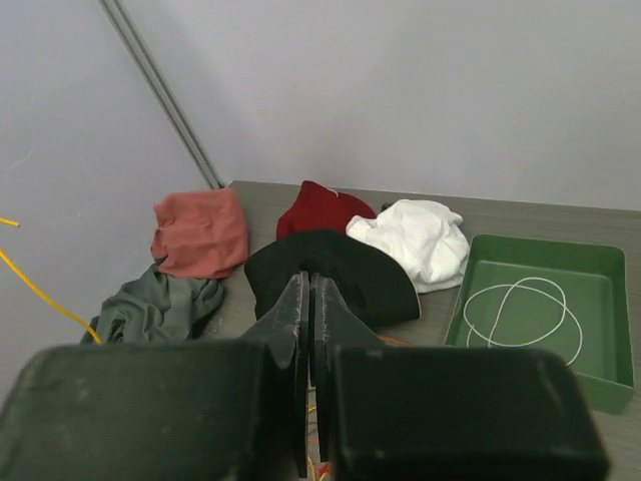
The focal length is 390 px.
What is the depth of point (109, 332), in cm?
61.5
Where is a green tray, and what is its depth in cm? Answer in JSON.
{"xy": [588, 271], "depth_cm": 53.1}
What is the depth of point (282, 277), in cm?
57.7
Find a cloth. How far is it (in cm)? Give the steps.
Location: (201, 237)
Endpoints: (155, 232), (247, 232)
Apparent size = 247 - 155 = 92 px
Physical size ≈ 17.0 cm
Depth = focal length × physical size / apparent size = 390 × 17.0 / 92 = 72.1 cm
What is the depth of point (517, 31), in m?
0.489
